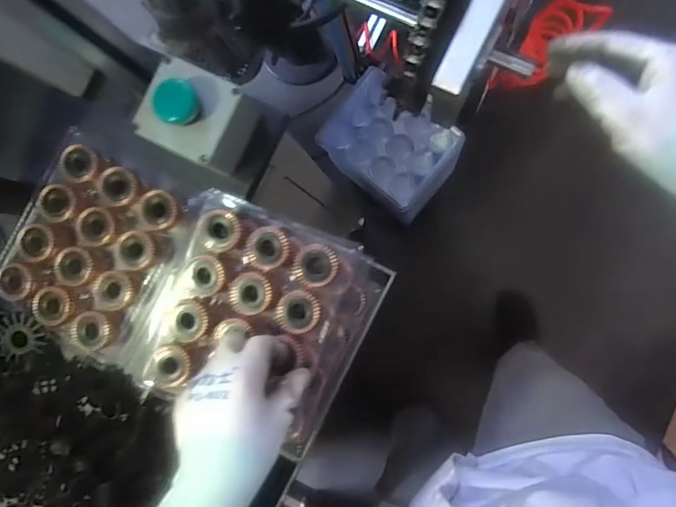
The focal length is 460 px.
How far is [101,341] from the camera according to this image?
0.453 m

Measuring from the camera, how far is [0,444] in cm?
47.0

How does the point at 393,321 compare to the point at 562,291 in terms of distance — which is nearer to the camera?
the point at 562,291

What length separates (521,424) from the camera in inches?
22.88

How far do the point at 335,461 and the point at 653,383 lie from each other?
2.885ft

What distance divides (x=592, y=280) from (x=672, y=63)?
3.624 feet

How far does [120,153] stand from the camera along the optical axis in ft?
1.654

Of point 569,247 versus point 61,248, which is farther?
point 569,247

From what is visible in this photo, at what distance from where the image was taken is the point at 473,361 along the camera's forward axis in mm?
1447

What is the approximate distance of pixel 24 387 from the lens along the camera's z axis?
47.0 cm

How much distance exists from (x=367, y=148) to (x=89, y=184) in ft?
1.438

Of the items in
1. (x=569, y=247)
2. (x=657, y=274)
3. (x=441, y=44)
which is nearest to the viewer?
(x=441, y=44)

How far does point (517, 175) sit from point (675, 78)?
1048mm

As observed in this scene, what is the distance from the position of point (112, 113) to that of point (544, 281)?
1194 millimetres

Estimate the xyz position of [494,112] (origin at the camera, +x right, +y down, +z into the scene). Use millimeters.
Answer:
(431, -389, 1255)

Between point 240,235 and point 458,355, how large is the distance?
117.7cm

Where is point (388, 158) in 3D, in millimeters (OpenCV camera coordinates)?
(85, -158, 769)

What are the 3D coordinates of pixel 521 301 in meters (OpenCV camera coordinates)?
(0.495, 0.128, 1.231)

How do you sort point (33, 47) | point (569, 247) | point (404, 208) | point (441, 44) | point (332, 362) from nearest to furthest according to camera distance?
1. point (33, 47)
2. point (441, 44)
3. point (332, 362)
4. point (404, 208)
5. point (569, 247)

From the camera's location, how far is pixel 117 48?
1.312 ft

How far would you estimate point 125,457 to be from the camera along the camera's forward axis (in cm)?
44.8

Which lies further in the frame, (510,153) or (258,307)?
(510,153)

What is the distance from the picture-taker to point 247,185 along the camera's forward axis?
1.558 feet
